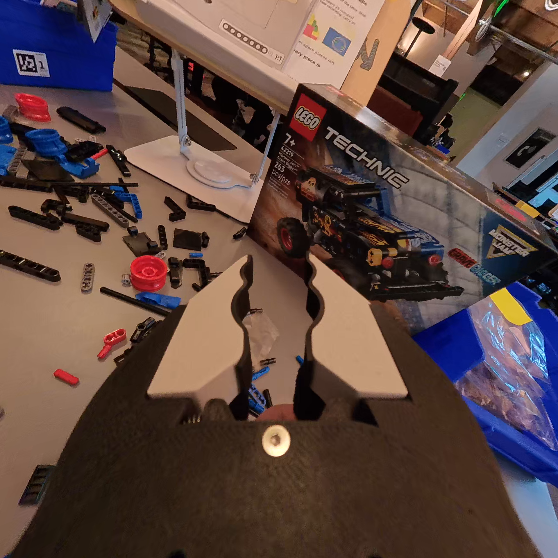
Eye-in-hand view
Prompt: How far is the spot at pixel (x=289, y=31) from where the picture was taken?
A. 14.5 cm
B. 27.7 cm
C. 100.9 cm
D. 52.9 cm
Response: B.

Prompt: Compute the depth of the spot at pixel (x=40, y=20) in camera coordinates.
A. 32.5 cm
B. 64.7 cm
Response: A.

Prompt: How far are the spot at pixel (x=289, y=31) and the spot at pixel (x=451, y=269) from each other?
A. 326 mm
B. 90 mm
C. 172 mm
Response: A.

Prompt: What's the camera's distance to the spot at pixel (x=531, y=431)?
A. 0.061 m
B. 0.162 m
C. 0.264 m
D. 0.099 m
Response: C.

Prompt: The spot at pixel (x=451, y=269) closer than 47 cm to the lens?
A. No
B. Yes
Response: B.

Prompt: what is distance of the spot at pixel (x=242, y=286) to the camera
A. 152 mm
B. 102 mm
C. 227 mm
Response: B.

